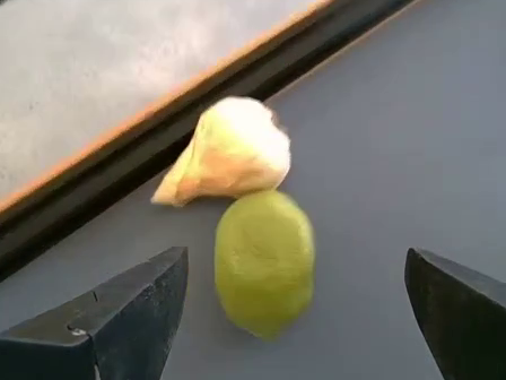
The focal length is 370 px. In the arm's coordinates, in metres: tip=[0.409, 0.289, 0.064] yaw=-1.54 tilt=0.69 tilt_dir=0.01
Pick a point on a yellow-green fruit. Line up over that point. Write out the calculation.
Yellow-green fruit: pixel (265, 238)
Where the gripper would land: (291, 276)
Offset right in the image: about -0.010 m
Offset up in the image: about 0.013 m
Image right, in the arm's axes = (cos(yaw), sin(yaw)) = (cos(-1.54), sin(-1.54)) = (0.031, -1.000)
Image up, in the arm's axes = (-sin(yaw), cos(yaw)) = (1.000, 0.031)
Move = offset right * image right + offset up * image up = -0.010 * (0.031, -1.000) + 0.013 * (1.000, 0.031) = (0.013, 0.010) m
Target = tip + move = (0.409, 0.289) + (0.013, 0.010) = (0.422, 0.299) m
Length of the move = sqrt(0.013^2 + 0.010^2) = 0.016 m
Lined up before the move (within 0.02 m)? 0.016 < 0.02, so yes
